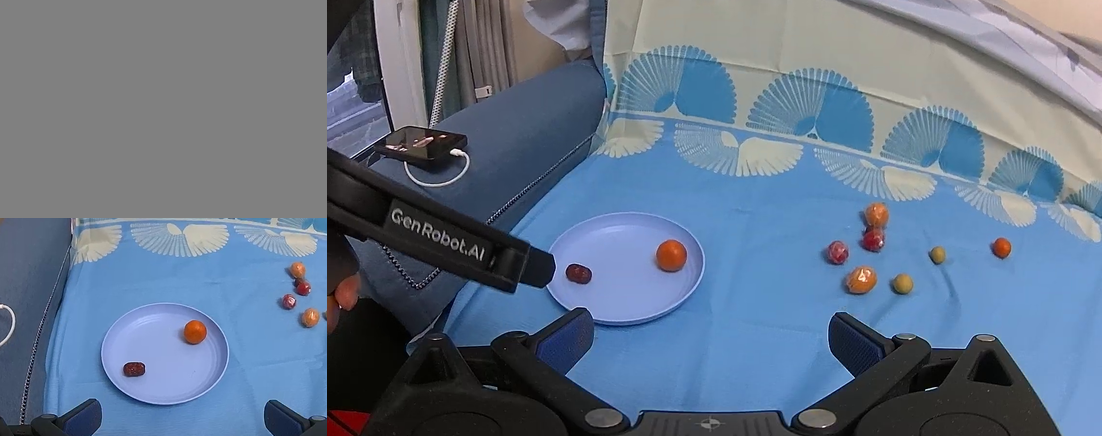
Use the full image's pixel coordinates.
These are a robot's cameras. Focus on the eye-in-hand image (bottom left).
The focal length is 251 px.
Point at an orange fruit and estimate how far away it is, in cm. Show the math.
Pixel: (195, 332)
Edges: (195, 319), (195, 344)
Size in pixels = 344 - 319 = 25 px
Real size ≈ 4.0 cm
Depth = focal length · real size / size in pixels = 251 · 4.0 / 25 = 40.2 cm
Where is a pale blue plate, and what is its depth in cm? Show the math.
Pixel: (158, 388)
Edges: (101, 354), (229, 354)
Size in pixels = 229 - 101 = 128 px
Real size ≈ 19.9 cm
Depth = focal length · real size / size in pixels = 251 · 19.9 / 128 = 39.0 cm
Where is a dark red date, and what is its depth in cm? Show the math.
Pixel: (134, 368)
Edges: (123, 369), (145, 369)
Size in pixels = 145 - 123 = 22 px
Real size ≈ 3.3 cm
Depth = focal length · real size / size in pixels = 251 · 3.3 / 22 = 37.6 cm
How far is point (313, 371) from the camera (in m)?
0.39
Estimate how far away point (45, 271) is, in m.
0.41
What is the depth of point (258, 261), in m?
0.59
